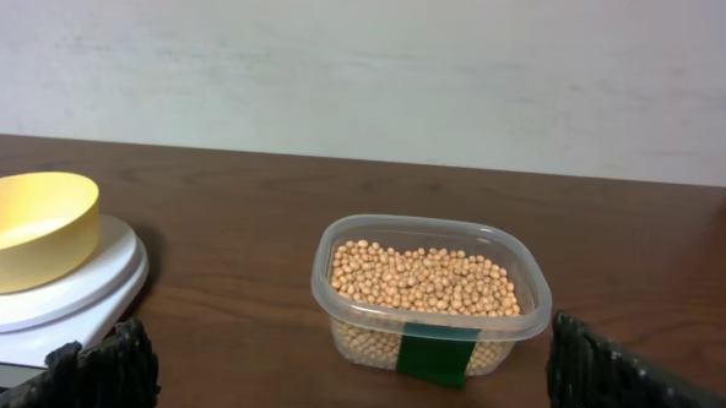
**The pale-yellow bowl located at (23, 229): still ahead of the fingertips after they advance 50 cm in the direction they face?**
Nope

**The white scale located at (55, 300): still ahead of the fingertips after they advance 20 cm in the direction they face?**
Nope

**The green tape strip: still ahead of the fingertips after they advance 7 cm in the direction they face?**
Yep

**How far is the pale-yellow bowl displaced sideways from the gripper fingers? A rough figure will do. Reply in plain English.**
It comes to 28 cm to the left.

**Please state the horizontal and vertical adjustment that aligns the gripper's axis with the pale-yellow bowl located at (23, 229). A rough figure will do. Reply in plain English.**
It's 28 cm to the left and 8 cm down in the gripper's frame.

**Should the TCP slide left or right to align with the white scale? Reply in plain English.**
From what I can see, left.

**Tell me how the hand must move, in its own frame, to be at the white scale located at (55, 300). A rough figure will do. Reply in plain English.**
The fingertips will meet the white scale located at (55, 300) after a gripper-frame move of 21 cm to the left, 10 cm down and 17 cm forward.

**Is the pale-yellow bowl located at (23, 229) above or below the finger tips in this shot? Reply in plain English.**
The pale-yellow bowl located at (23, 229) appears above the finger tips in the shot.

